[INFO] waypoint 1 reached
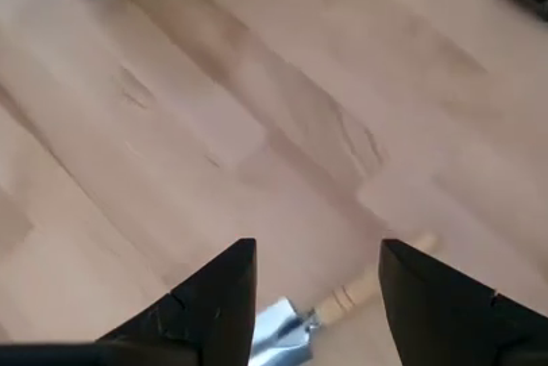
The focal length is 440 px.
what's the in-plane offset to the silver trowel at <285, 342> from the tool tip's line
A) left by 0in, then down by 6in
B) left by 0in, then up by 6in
A
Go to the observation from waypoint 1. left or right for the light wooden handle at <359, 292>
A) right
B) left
A
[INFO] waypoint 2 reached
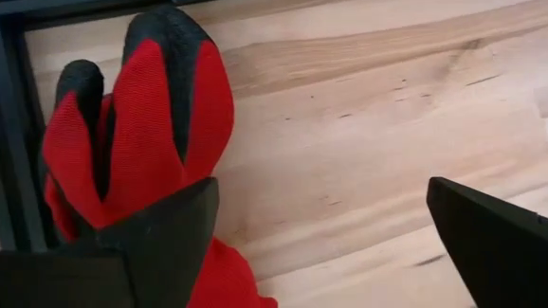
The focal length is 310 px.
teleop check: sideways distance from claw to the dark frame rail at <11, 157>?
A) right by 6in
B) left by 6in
B
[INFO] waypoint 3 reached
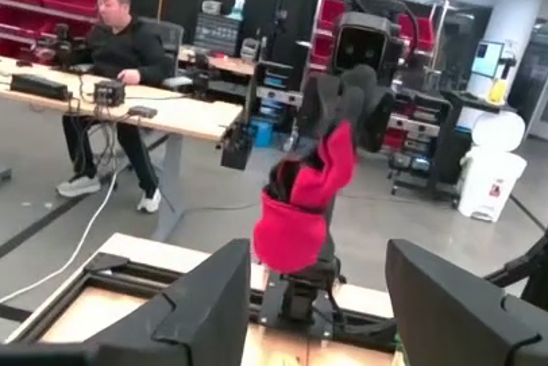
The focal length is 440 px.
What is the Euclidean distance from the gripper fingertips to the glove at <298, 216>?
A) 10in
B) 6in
A
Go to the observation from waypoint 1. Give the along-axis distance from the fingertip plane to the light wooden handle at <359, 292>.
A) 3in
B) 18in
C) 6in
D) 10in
C
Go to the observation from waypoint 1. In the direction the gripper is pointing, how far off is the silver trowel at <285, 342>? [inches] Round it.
6in
